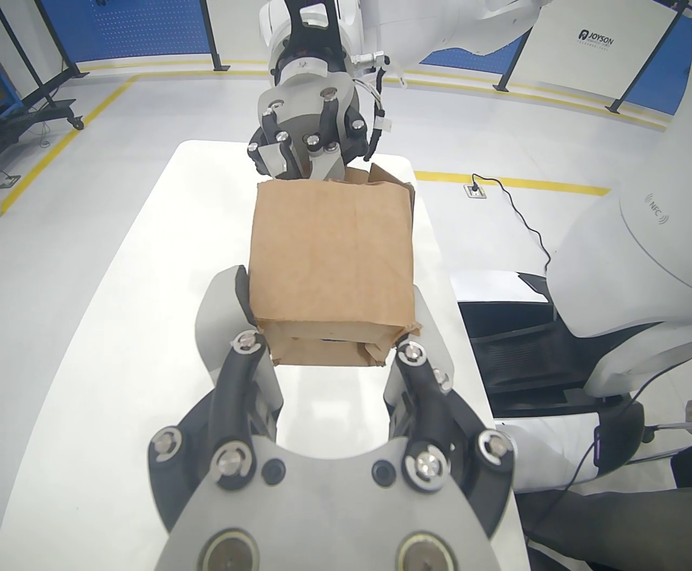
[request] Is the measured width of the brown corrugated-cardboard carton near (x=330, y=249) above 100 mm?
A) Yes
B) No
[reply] B) No
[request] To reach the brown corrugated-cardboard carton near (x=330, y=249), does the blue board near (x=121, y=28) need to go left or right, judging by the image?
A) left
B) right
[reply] B) right
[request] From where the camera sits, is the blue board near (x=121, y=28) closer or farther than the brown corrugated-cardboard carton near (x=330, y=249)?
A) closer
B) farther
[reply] B) farther
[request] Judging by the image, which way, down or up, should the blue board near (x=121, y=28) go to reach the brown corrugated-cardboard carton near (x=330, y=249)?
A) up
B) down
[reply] B) down
